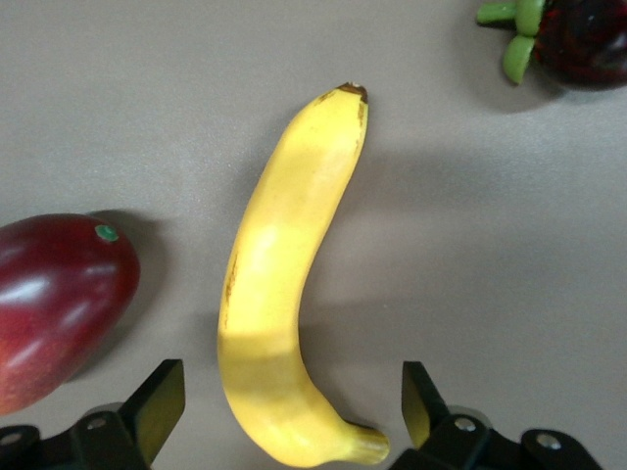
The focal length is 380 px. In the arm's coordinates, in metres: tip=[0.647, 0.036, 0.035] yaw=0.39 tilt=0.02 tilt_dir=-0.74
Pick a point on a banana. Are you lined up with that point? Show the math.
Banana: at (284, 284)
Spot straight below the gripper: (294, 371)
Error right in the picture ≈ -0.003 m
Error up in the picture ≈ 0.042 m
Picture right, in the arm's axes = (cos(yaw), sin(yaw)) = (cos(0.39), sin(0.39)) = (0.925, 0.380)
Picture up, in the arm's axes = (-sin(yaw), cos(yaw)) = (-0.380, 0.925)
Move = error right × picture right + error up × picture up = -0.003 × (0.925, 0.380) + 0.042 × (-0.380, 0.925) = (-0.019, 0.038) m
Target = tip + move = (0.647, 0.036) + (-0.019, 0.038) = (0.628, 0.074) m
Length of the move = √((-0.019)² + 0.038²) = 0.042 m
Lined up (within 0.02 m)? 0.042 ≥ 0.02, so no
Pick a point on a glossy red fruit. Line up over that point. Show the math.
Glossy red fruit: at (54, 304)
Spot straight below the gripper: (294, 371)
Error right in the picture ≈ -0.092 m
Error up in the picture ≈ 0.040 m
Picture right, in the arm's axes = (cos(yaw), sin(yaw)) = (cos(0.39), sin(0.39)) = (0.925, 0.380)
Picture up, in the arm's axes = (-sin(yaw), cos(yaw)) = (-0.380, 0.925)
Move = error right × picture right + error up × picture up = -0.092 × (0.925, 0.380) + 0.040 × (-0.380, 0.925) = (-0.100, 0.002) m
Target = tip + move = (0.647, 0.036) + (-0.100, 0.002) = (0.547, 0.038) m
Length of the move = √((-0.100)² + 0.002²) = 0.100 m
Lined up before the move (within 0.02 m)? 0.100 ≥ 0.02, so no
